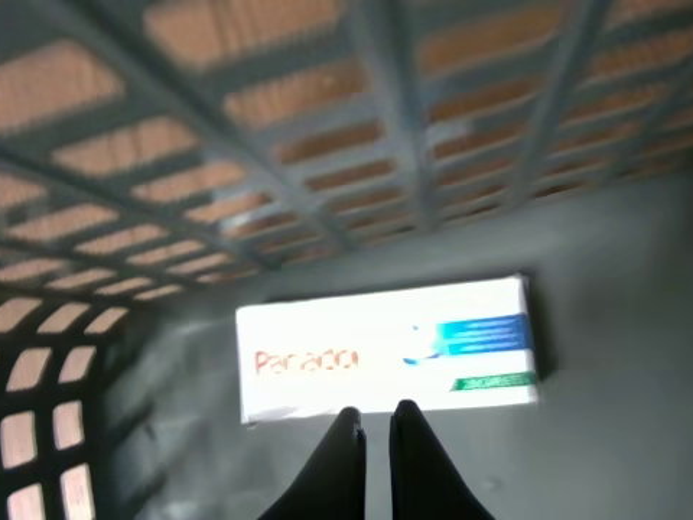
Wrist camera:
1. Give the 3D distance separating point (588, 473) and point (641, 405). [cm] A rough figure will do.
4 centimeters
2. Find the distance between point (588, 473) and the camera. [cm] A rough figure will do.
19 centimeters
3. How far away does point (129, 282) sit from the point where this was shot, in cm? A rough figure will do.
20 centimeters
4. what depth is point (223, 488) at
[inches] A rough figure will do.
9 inches
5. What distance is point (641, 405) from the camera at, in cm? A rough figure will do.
19 centimeters
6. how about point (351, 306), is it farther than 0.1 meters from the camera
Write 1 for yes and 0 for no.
1
